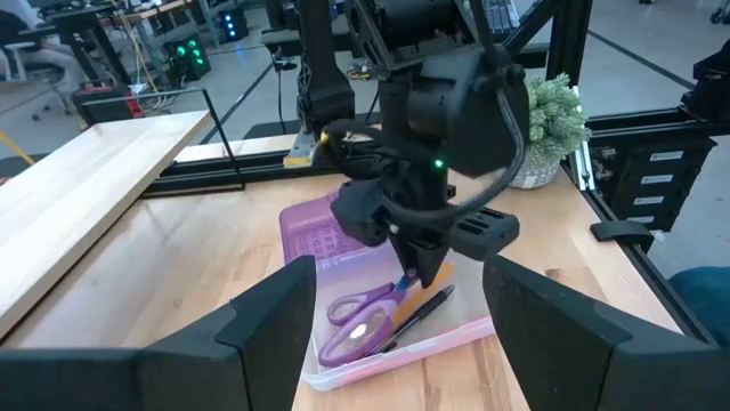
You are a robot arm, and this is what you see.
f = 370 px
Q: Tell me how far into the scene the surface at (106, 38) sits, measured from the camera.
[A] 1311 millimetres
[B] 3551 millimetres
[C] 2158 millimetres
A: [B]
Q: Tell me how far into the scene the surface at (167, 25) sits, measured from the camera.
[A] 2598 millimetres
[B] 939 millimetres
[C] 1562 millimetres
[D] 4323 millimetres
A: [D]
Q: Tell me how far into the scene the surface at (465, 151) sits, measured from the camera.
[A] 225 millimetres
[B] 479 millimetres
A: [A]
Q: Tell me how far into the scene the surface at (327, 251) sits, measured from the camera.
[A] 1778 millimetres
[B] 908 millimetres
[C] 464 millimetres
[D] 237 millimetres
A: [C]
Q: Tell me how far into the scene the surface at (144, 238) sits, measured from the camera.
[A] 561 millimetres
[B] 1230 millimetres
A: [A]
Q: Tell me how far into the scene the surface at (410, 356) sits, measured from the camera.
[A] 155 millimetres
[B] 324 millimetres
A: [B]
